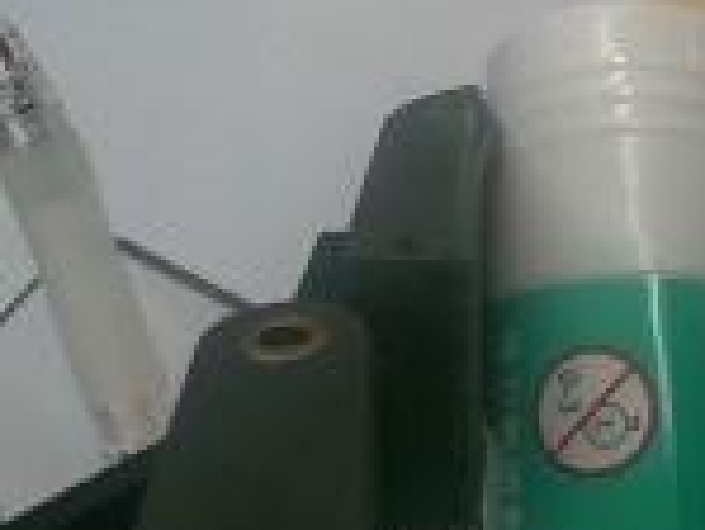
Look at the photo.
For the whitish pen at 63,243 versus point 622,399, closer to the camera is point 622,399.
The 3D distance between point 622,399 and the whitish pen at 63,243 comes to 9.1 centimeters.
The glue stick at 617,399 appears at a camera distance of 8.2 centimeters.
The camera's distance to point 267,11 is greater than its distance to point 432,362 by 27.0 centimeters.
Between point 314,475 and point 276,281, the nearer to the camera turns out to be point 314,475.
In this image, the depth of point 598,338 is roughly 8.5 centimeters.
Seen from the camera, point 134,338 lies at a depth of 15.6 centimeters.
